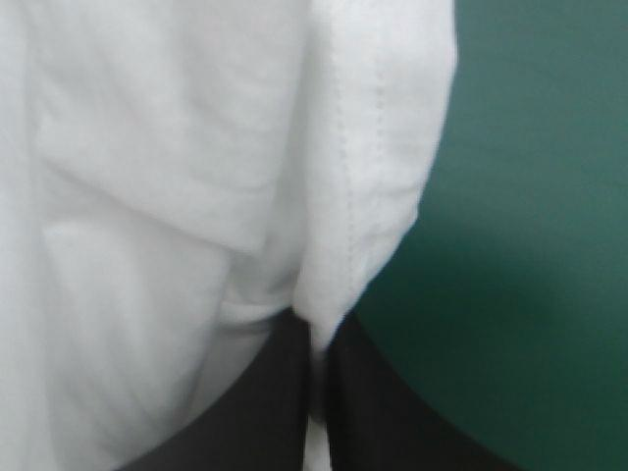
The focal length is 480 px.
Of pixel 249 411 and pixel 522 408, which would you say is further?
pixel 522 408

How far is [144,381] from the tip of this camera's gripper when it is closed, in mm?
45

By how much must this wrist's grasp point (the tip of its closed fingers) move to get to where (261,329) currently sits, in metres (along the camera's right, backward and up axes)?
(-0.013, 0.008, 0.005)

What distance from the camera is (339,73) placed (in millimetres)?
89

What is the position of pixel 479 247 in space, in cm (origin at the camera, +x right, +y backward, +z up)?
(3.5, -10.1, -0.7)

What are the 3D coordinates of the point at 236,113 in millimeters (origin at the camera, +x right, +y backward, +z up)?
(-15, -98, 20)

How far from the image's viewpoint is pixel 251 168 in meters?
0.102

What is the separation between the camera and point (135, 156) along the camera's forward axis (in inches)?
4.16

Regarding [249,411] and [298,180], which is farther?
[298,180]

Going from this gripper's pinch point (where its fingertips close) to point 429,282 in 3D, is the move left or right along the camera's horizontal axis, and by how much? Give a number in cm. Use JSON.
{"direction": "right", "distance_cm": 2.4}

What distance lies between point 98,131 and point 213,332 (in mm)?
52

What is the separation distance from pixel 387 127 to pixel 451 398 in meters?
0.064

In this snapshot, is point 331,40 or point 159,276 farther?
point 159,276

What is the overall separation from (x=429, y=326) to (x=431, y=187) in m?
0.031

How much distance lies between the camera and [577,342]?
10.6 cm

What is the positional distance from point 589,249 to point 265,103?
7.2 cm

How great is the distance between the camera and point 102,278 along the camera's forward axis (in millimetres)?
119

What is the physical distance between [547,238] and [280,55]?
6.5cm

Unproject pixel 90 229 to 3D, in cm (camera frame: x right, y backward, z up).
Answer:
(-5.3, -11.6, -0.4)

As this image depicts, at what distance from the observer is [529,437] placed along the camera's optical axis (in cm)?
11.2

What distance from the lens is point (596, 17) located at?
89 mm

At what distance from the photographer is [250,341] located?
0.378 ft

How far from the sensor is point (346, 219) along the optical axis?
9.7 centimetres

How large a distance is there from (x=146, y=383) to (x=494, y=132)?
10.1 cm
